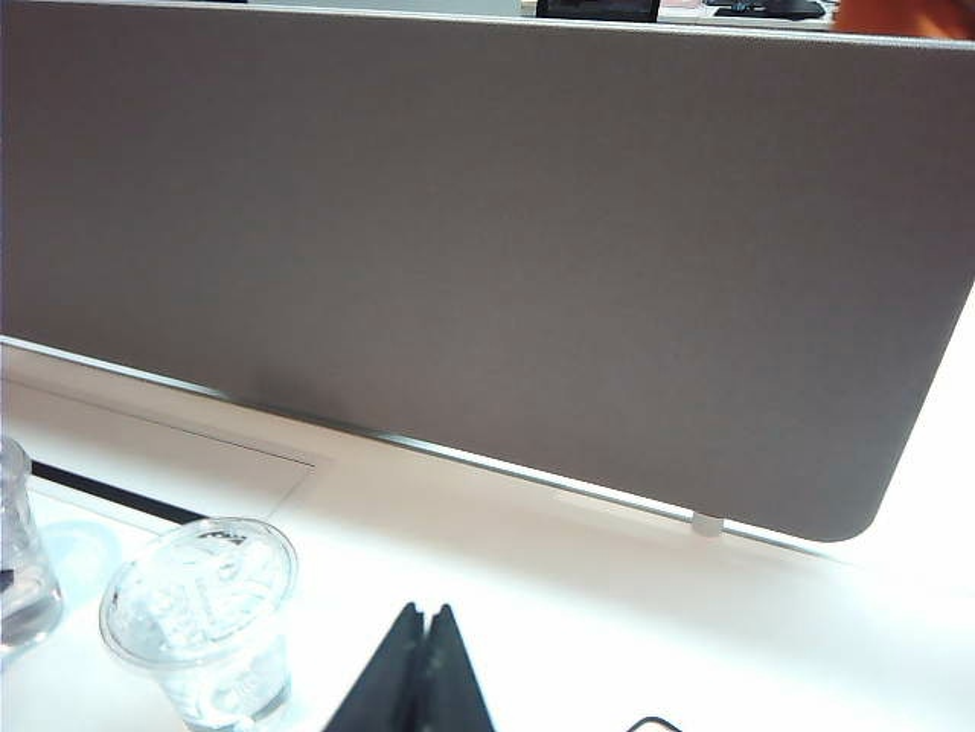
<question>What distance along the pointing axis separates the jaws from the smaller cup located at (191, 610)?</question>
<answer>6.5 inches more.</answer>
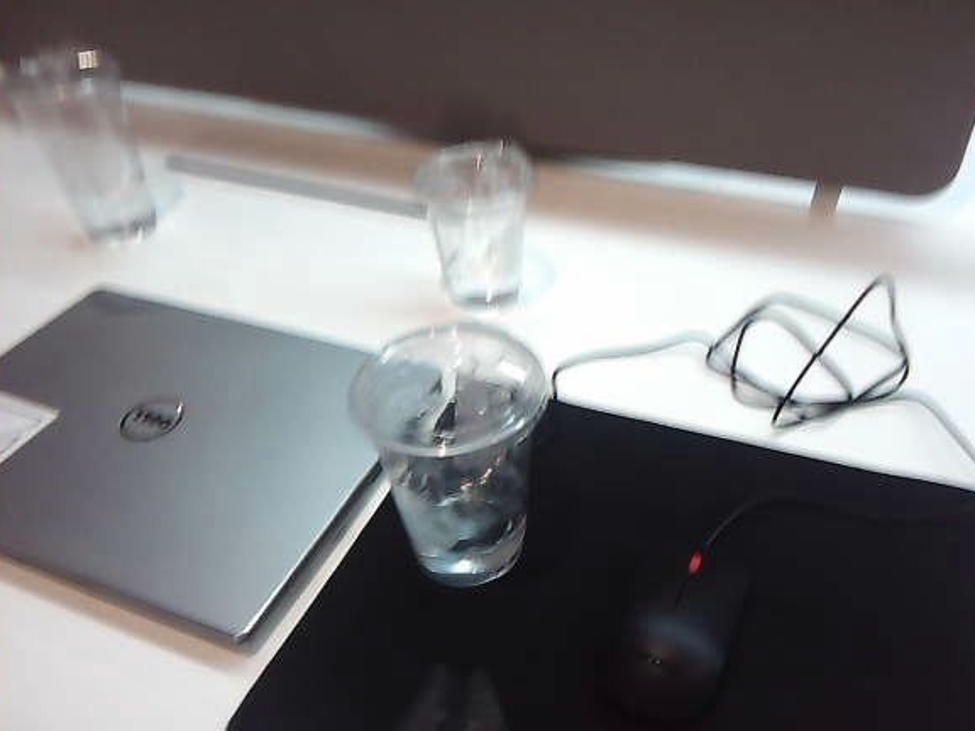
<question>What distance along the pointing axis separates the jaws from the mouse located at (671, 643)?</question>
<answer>7.6 inches more.</answer>
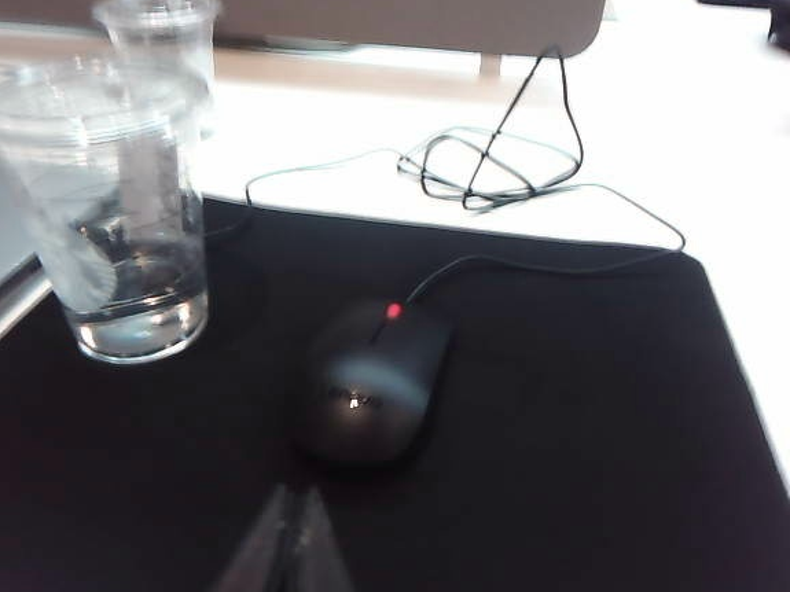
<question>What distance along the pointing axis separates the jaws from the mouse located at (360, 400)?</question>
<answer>4.9 inches more.</answer>
